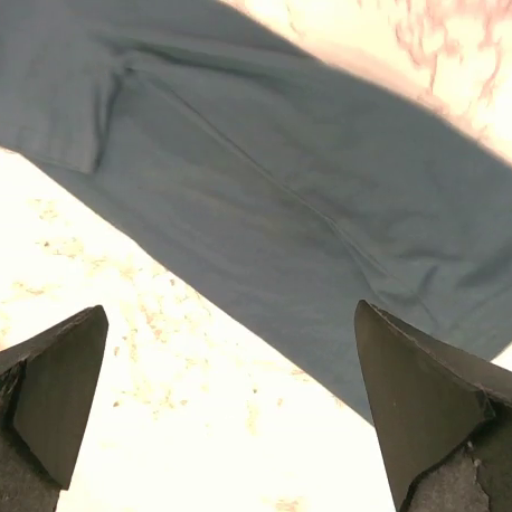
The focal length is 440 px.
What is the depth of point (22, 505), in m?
0.090
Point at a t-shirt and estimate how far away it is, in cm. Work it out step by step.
Pixel: (300, 192)
Edge pixels: (167, 265), (314, 60)
Span in the image = √((314 − 167)² + (265 − 60)²) = 252 px
True span ≈ 22.0 cm
Distance from the camera = focal length × true span / span in the image = 440 × 22.0 / 252 = 38.4 cm
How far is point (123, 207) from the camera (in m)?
0.430
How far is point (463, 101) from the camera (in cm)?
29.9
